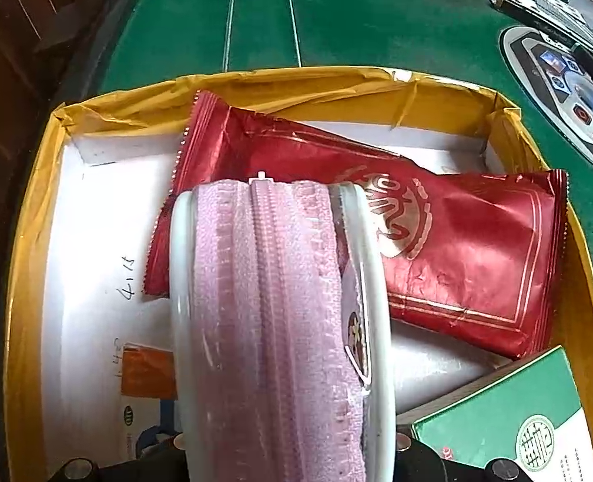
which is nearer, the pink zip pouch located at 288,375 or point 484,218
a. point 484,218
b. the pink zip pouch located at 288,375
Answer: b
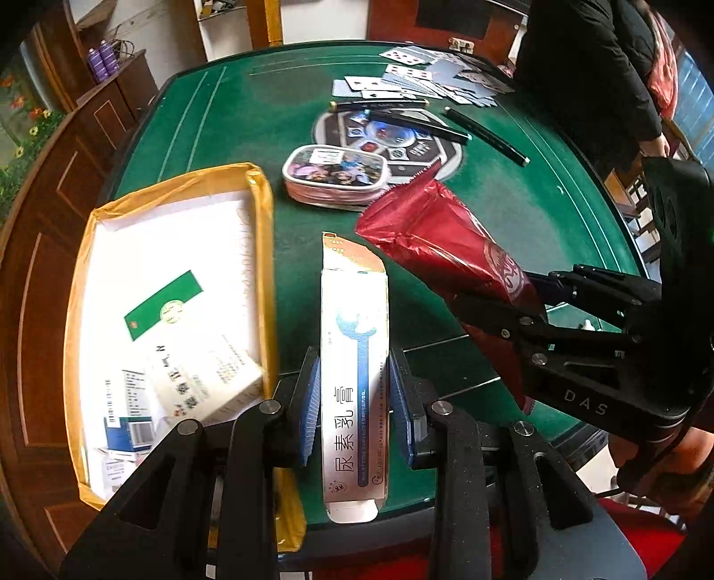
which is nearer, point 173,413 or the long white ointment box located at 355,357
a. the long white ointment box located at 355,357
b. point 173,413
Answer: a
